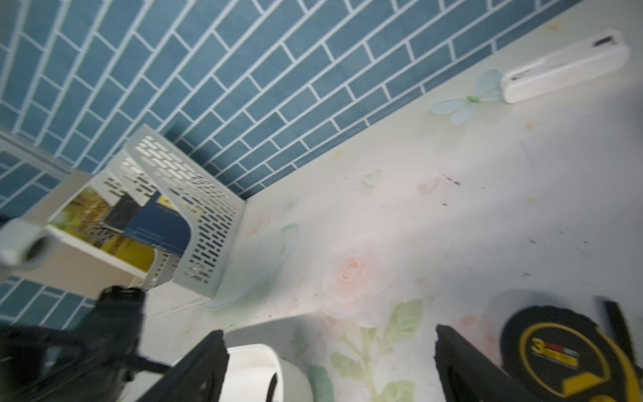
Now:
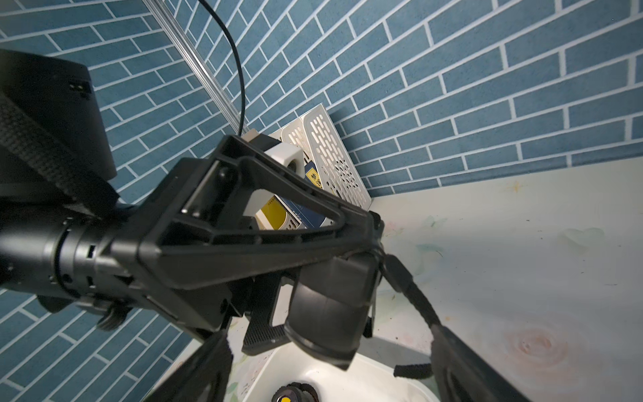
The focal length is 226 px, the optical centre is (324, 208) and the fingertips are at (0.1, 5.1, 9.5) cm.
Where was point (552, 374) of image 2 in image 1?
[358, 285]
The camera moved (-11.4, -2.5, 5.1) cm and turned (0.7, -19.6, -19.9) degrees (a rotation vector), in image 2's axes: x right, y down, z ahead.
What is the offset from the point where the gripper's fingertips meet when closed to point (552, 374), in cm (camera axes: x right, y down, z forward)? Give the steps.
In image 1: (358, 285)
Lens distortion: small
With the camera's turn undone = (358, 285) rotated by (-0.7, 19.6, 19.9) degrees = (410, 318)
Shift in x = 410 - 552 = -142 px
Pixels from centre = 410 - 324 = 86 px
Depth = (focal length * move right - pixels from centre * move ahead) / shift = (226 * (-11.4) - 86 * 5.1) / (-142) = (-2576.4 - 438.6) / (-142) = -3015 / (-142) = 21.2 cm
Right of the camera ~ 21.4 cm
Down from the camera ~ 14.5 cm
Offset = (right, down, depth) - fingertips = (21.4, 14.5, 21.2) - (0.1, 5.1, 9.5) = (21.3, 9.4, 11.7) cm
Is that point where the fingertips would close? no
